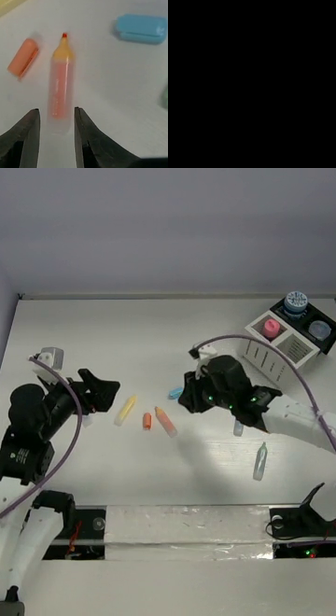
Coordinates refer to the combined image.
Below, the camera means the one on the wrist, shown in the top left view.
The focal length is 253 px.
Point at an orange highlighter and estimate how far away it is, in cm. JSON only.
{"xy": [61, 80], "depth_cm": 25.2}
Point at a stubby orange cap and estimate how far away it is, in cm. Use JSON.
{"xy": [24, 57], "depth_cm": 25.7}
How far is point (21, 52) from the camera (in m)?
0.26
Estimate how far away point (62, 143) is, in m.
0.26
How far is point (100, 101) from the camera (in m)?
0.25
